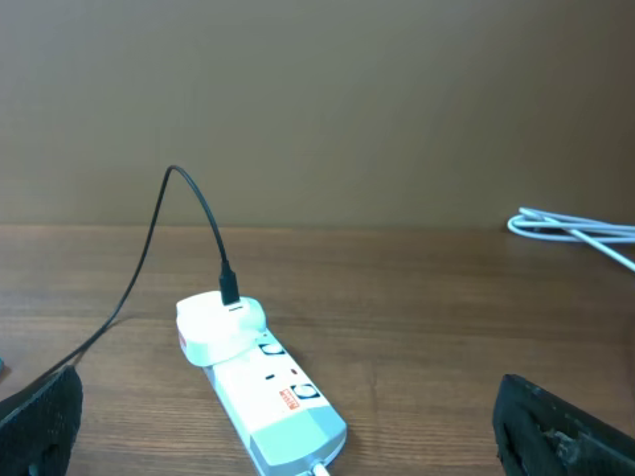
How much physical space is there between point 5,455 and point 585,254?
65.7 centimetres

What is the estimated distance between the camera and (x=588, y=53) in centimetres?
55.7

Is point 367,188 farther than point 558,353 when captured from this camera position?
Yes

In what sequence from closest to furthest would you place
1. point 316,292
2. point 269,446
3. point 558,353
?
point 269,446, point 558,353, point 316,292

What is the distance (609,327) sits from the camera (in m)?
0.442

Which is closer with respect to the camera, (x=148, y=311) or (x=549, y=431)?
(x=549, y=431)

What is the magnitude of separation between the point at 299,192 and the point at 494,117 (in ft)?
0.922

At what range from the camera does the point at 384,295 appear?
1.575ft

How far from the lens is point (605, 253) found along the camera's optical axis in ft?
1.914

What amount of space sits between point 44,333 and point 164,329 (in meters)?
0.116

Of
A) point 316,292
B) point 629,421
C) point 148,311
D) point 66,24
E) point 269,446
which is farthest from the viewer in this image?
point 66,24

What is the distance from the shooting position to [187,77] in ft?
1.798

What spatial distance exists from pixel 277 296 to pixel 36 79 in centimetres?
43.3

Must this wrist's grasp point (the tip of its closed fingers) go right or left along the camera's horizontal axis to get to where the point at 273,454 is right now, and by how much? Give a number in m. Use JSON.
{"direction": "left", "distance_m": 0.021}

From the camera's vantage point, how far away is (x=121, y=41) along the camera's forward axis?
0.526 metres

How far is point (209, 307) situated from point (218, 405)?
77 millimetres

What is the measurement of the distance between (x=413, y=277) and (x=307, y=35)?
325 millimetres

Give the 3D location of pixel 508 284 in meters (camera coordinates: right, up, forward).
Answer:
(0.219, -0.054, 0.509)

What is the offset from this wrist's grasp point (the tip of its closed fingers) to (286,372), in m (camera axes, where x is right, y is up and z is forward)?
(-0.018, -0.070, 0.238)

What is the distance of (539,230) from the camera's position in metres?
0.638

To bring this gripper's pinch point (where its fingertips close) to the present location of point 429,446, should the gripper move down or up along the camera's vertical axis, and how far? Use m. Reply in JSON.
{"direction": "down", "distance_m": 0.112}

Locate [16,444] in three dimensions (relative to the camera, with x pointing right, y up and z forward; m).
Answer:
(-0.052, -0.036, 0.070)

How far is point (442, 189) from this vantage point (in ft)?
2.074

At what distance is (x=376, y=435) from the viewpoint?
312 millimetres

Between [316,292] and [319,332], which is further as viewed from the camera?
[316,292]

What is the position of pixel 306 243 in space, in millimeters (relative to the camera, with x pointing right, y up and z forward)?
(-17, -8, 593)

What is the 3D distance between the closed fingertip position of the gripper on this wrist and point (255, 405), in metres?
0.225
